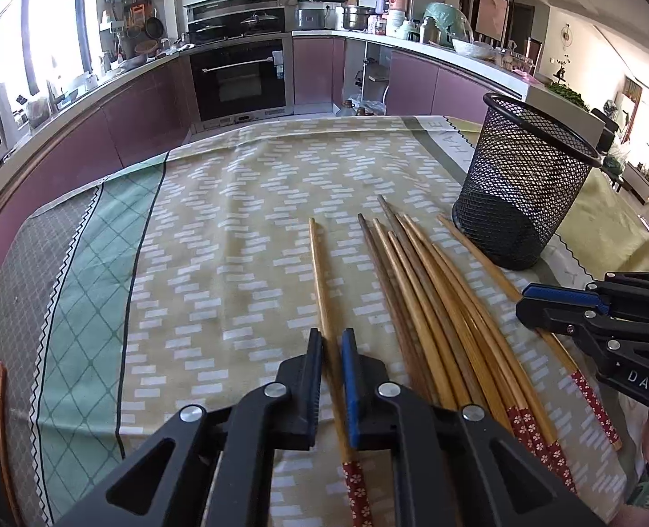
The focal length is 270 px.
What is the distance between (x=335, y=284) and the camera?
0.503 ft

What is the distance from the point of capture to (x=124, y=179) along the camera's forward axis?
22.9cm

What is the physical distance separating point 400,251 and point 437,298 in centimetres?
3.9

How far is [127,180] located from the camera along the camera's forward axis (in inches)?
8.99

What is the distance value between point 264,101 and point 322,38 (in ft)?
2.483

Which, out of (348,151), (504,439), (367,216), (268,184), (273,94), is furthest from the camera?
(273,94)

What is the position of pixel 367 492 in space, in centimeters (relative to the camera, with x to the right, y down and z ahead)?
(1.8, 9.6, 8.4)

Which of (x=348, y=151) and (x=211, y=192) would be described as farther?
(x=348, y=151)

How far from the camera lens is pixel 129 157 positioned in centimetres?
91.3

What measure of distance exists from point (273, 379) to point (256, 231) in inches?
3.93

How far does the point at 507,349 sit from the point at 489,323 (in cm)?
1.9

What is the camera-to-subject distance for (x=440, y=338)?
0.126m

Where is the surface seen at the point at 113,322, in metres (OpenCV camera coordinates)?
(-0.132, 0.036, 0.131)

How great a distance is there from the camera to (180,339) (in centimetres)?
12.8

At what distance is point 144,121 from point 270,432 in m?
1.573

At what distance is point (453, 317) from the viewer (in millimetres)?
132

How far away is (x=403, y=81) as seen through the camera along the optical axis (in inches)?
40.76

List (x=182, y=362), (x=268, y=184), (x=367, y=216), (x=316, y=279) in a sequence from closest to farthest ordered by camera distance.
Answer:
(x=182, y=362) < (x=316, y=279) < (x=367, y=216) < (x=268, y=184)

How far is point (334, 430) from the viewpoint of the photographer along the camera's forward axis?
0.336ft

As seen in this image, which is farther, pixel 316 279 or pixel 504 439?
pixel 316 279

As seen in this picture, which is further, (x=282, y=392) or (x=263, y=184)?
(x=263, y=184)

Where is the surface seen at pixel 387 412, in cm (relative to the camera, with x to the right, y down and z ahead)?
(1.9, 4.5, 7.3)

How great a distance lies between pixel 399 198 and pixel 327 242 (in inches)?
2.95
